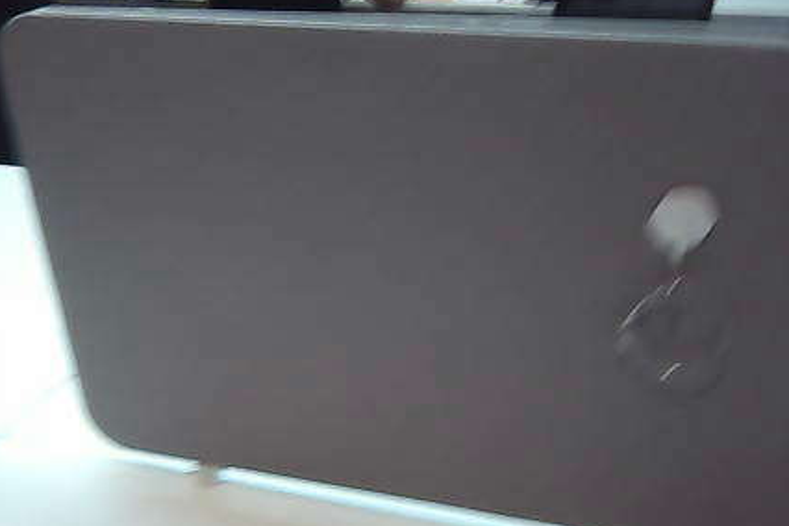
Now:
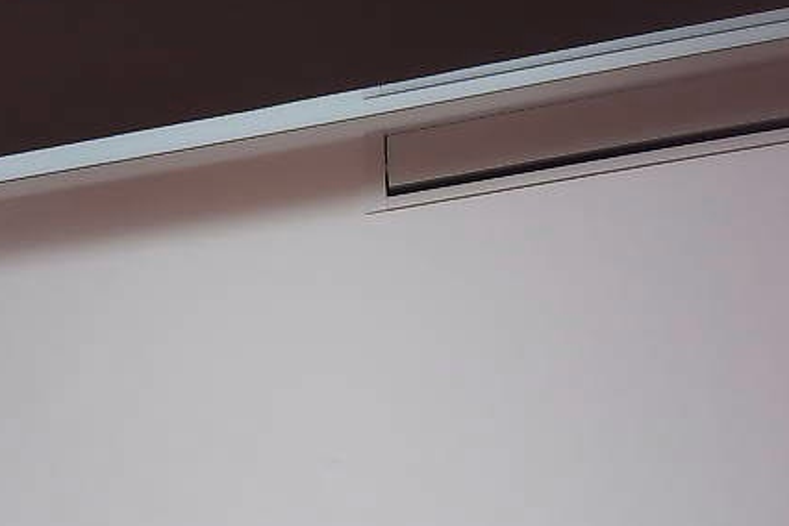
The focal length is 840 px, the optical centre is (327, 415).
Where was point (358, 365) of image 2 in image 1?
out of view
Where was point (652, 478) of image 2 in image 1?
out of view
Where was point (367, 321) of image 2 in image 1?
out of view
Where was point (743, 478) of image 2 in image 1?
out of view
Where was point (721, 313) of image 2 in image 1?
out of view
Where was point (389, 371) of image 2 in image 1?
out of view
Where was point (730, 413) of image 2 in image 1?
out of view
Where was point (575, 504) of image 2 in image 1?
out of view
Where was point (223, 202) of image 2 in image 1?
out of view
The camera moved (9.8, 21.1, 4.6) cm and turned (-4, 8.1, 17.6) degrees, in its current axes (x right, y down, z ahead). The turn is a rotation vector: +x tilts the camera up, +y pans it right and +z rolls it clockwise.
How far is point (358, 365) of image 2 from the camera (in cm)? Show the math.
In image 1: out of view, so can't triangulate
Estimated depth ≈ 34.7 cm
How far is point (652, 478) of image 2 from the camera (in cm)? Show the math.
In image 1: out of view, so can't triangulate
Estimated depth ≈ 26.6 cm
